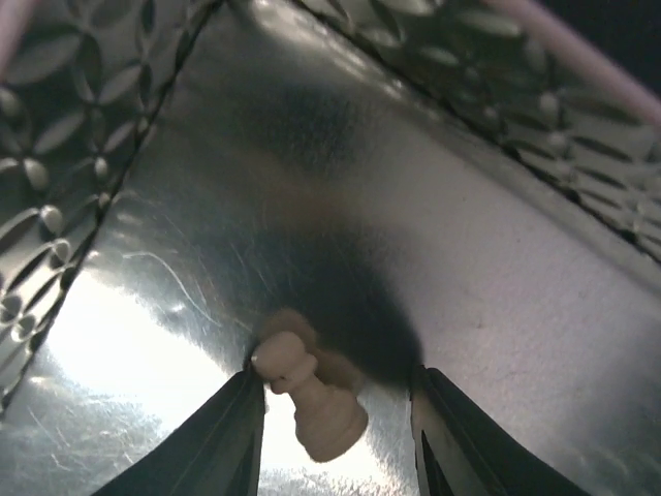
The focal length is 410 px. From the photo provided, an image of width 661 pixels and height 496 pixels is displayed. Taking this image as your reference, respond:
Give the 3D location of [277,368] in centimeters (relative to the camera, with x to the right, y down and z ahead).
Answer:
(-1.1, 2.6, 8.9)

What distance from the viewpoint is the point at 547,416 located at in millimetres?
103

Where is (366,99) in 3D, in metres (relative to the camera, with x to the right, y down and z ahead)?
(0.008, -0.031, 0.083)

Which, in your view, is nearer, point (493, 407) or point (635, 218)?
point (635, 218)

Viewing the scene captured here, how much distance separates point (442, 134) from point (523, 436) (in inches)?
3.13

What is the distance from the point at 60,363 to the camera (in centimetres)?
9.1

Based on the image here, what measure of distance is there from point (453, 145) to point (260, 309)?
0.182ft

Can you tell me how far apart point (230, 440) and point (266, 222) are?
0.141 feet

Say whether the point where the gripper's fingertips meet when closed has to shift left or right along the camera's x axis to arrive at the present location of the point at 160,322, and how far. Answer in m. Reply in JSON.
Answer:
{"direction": "left", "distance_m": 0.040}

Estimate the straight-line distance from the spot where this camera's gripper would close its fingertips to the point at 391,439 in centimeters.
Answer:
2.1

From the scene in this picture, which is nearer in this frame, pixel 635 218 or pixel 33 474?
pixel 635 218

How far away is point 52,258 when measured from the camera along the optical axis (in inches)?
2.82

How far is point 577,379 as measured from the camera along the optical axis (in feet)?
0.329

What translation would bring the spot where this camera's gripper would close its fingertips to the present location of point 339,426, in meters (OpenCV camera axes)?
(0.000, 0.006, -0.006)

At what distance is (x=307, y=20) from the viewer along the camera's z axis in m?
0.078

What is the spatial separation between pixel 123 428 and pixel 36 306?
39 millimetres

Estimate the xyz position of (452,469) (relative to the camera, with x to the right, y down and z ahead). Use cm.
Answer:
(2.0, 3.5, 6.4)

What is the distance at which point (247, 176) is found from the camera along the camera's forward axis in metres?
0.085

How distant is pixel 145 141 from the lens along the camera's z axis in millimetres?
82

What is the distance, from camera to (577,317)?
3.78 inches

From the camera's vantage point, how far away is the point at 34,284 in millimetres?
71

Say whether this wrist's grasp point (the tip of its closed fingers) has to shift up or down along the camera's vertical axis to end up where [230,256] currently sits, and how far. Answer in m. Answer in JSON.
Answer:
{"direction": "up", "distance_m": 0.032}

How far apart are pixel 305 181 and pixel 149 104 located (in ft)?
0.108
